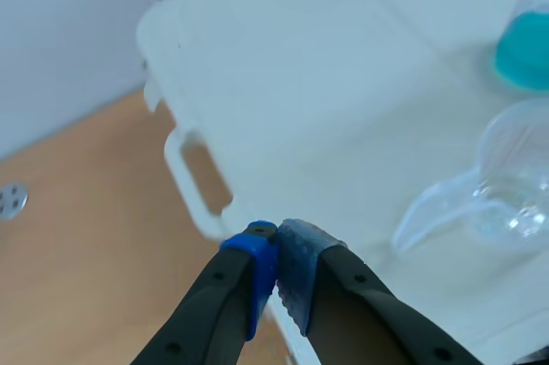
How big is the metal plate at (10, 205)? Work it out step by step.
Actual size ≈ 7.4 cm
Edge pixels: (3, 219), (18, 183)
Size in the image = √((18 - 3)² + (219 - 183)²) = 39 px
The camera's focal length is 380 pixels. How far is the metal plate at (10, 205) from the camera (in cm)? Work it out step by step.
Depth = focal length × actual size / size in the image = 380 × 7.4 / 39 = 72.1 cm
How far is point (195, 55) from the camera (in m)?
0.45
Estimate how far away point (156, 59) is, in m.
0.46
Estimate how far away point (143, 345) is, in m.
0.55
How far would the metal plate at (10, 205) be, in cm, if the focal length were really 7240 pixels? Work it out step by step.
Depth = focal length × actual size / size in the image = 7240 × 7.4 / 39 = 1373.7 cm
